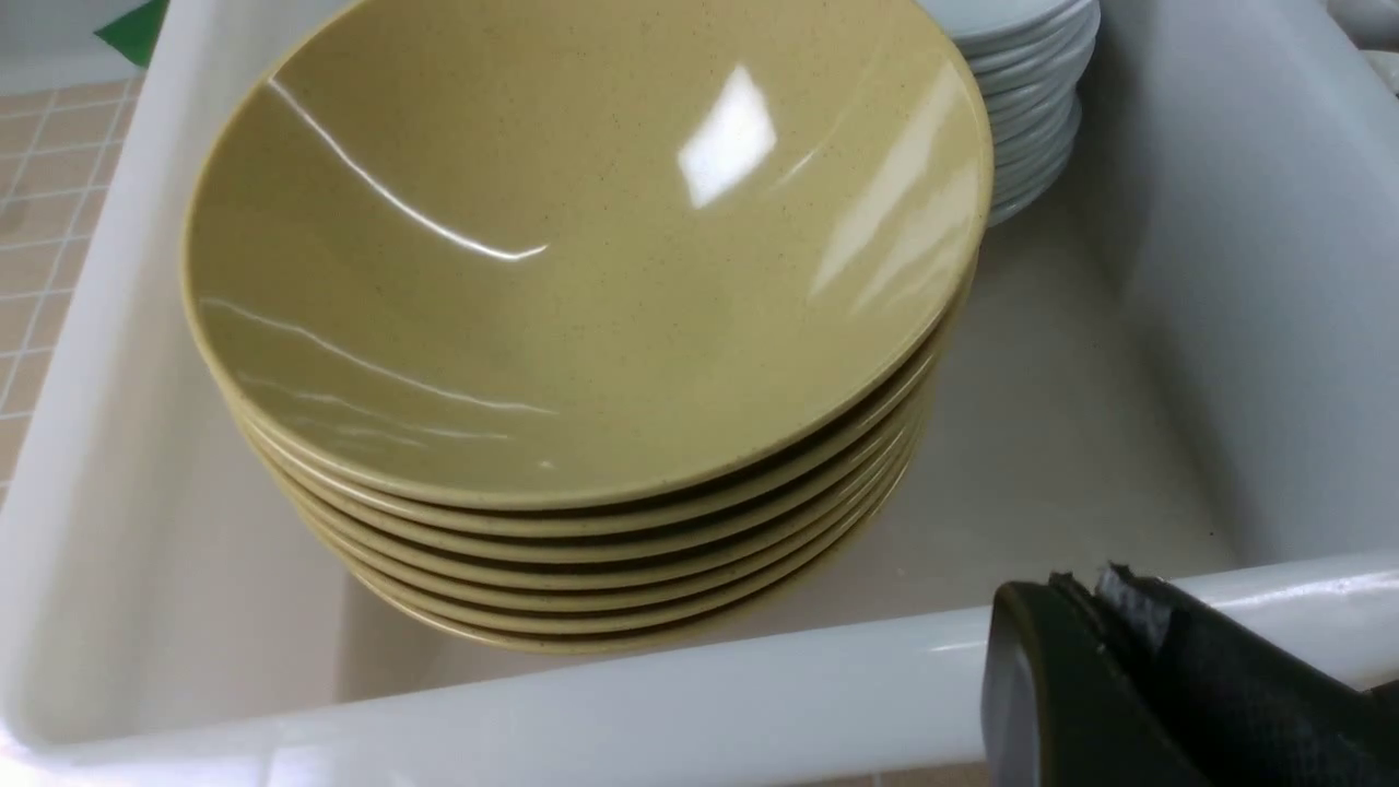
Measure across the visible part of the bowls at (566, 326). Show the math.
Real size ≈ 19.6 cm
Edge pixels: (192, 326), (948, 326)
Size in pixels = 948 - 192 = 756 px
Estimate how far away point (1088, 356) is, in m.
0.420
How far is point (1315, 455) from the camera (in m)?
0.321
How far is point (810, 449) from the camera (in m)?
0.232
